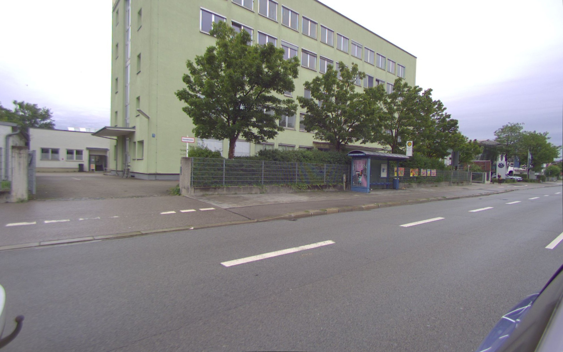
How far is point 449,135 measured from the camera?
30465 millimetres

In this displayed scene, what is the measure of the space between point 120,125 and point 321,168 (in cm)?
2043

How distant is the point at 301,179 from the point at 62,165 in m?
35.6

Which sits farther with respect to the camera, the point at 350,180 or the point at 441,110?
the point at 441,110

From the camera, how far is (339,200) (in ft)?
45.6

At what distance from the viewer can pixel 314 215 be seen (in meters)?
10.7

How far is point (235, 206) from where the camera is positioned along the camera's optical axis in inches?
428

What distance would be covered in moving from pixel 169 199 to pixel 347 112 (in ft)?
41.6

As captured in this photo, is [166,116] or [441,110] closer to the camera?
[166,116]

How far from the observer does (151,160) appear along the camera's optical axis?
2113 cm

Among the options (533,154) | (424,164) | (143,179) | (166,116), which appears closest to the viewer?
(143,179)

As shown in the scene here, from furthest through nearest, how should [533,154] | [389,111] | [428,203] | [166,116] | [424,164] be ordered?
[533,154], [424,164], [389,111], [166,116], [428,203]

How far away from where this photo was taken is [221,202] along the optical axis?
1142 cm

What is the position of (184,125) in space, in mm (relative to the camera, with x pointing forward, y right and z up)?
(22554, -7270, 3519)

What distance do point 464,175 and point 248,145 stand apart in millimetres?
27934

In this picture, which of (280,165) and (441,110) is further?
(441,110)

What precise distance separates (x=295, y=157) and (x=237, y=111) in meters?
4.79

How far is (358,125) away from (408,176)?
8963 mm

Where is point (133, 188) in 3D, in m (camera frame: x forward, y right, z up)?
(14.18, -7.01, -0.74)

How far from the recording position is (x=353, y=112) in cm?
2066

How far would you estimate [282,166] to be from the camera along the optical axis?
1651 centimetres

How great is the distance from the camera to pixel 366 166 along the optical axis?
18912mm

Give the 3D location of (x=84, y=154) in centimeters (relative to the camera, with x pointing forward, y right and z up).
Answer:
(3924, -2606, 234)
